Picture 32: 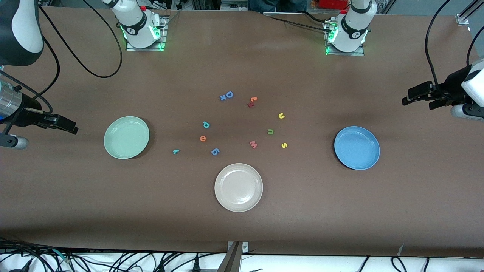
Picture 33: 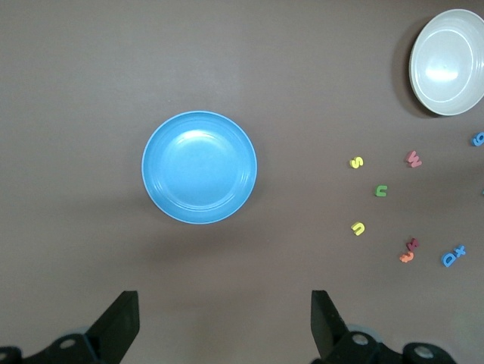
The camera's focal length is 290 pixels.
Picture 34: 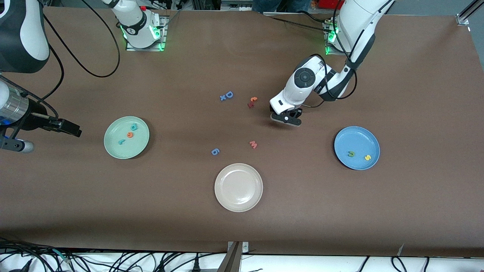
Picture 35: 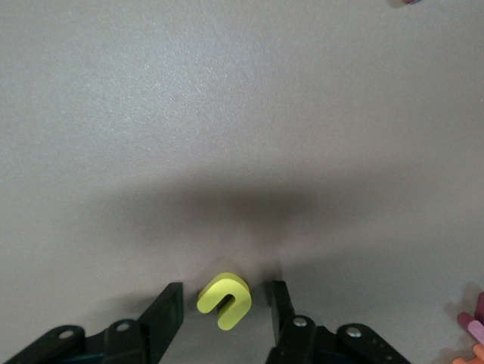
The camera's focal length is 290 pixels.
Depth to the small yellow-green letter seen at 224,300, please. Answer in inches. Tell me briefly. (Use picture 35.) 6.1 in, roughly.
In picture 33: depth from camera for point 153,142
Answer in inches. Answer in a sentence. The depth is 19.3 in.
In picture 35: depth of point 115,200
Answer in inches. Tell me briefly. 5.6 in, roughly.
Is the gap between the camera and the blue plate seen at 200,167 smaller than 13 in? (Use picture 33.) No.
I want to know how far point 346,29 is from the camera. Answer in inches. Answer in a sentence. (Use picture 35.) The depth is 5.6 in.
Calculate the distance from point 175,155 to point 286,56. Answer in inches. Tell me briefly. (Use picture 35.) roughly 2.8 in
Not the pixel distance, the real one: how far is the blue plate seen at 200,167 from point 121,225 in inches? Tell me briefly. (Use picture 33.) ~6.9 in
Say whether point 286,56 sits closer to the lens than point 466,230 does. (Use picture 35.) Yes.
